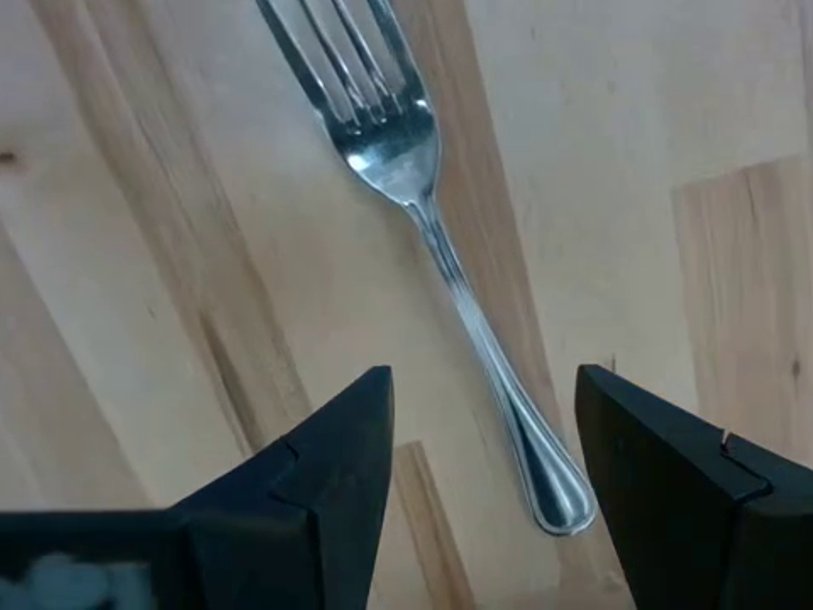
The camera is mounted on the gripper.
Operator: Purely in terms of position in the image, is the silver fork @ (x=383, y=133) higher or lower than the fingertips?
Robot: higher
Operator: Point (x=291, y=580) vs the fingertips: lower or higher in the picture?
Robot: lower
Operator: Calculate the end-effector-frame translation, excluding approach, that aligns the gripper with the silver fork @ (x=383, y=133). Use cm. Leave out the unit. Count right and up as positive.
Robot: -3, 5
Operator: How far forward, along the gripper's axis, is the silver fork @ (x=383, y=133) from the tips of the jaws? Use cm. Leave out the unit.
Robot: 5
